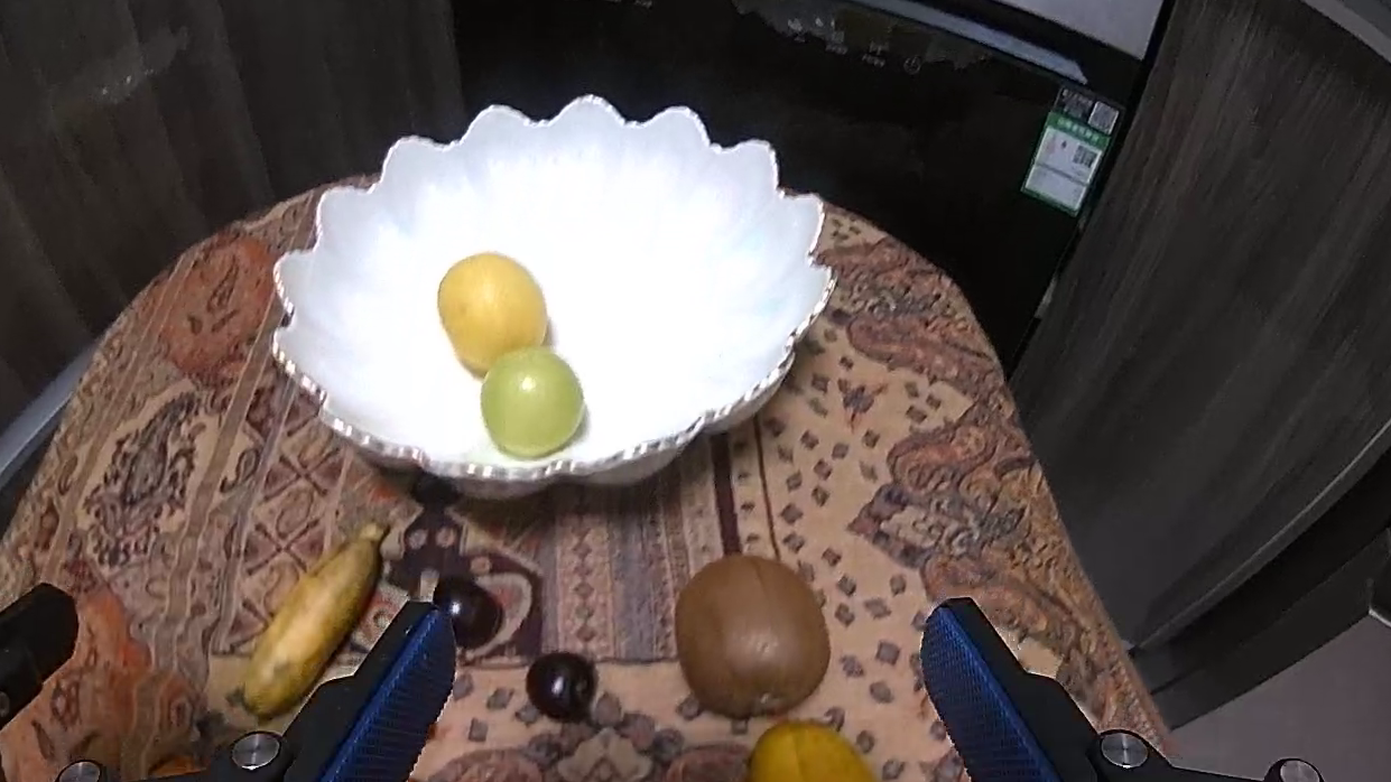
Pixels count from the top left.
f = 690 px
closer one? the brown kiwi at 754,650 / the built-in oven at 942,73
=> the brown kiwi
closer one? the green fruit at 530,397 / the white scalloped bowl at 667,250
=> the green fruit
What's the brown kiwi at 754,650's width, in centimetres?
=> approximately 5.4 cm
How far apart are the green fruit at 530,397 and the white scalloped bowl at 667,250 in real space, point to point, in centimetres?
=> approximately 15.0 cm
